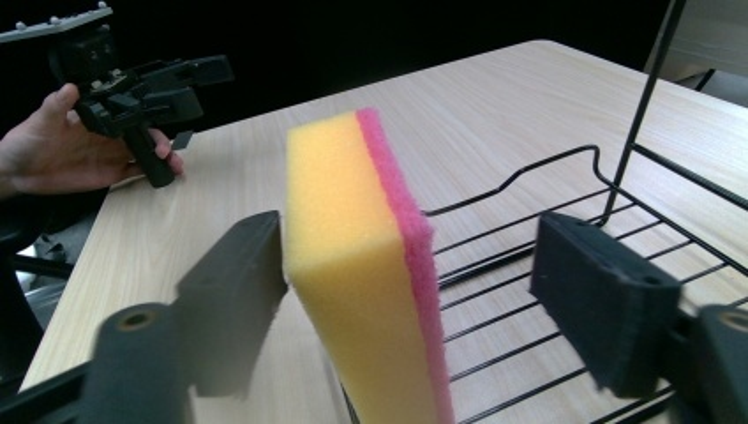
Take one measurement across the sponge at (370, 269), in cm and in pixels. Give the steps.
Actual size: about 2.5 cm
Opposite edges: (290, 279), (433, 262)
Size in pixels = sqrt((433 - 290)^2 + (279 - 262)^2) = 144 px
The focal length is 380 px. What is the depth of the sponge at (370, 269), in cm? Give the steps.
Distance = focal length * actual size / size in pixels = 380 * 2.5 / 144 = 6.6 cm
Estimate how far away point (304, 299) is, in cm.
6.7
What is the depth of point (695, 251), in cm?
23.2
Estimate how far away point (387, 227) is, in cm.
6.5
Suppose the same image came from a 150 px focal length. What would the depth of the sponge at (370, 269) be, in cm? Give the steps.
Distance = focal length * actual size / size in pixels = 150 * 2.5 / 144 = 2.6 cm
